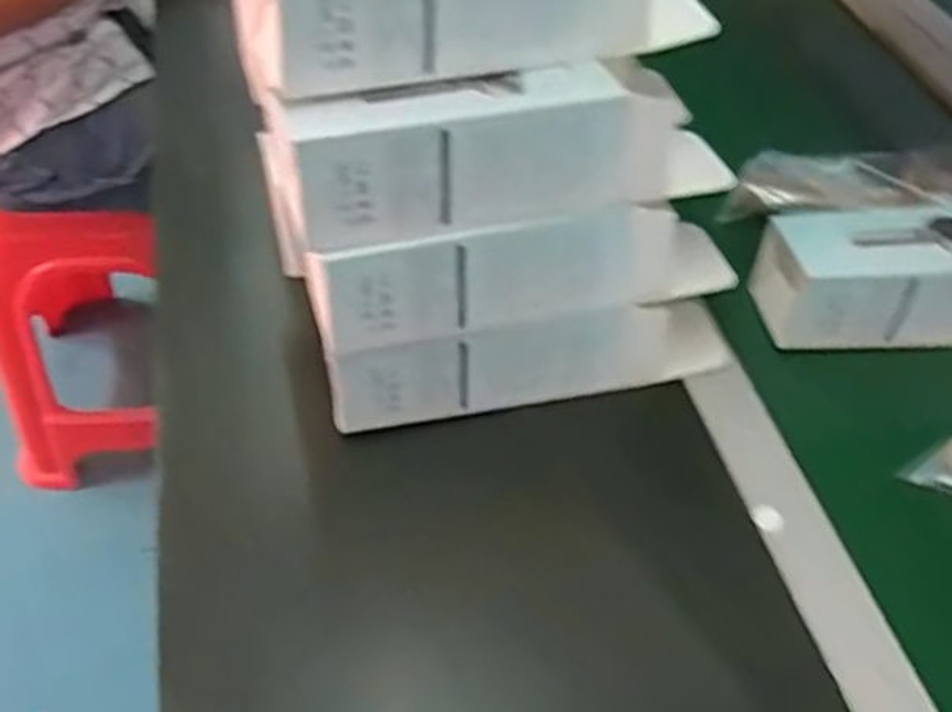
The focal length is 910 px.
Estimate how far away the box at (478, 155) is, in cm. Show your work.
Edge pixels: (267, 189), (686, 107)
Real size ≈ 20.9 cm
Apparent size = √((686 − 267)² + (189 − 107)²) = 427 px
Depth = focal length × real size / apparent size = 910 × 20.9 / 427 = 44.5 cm
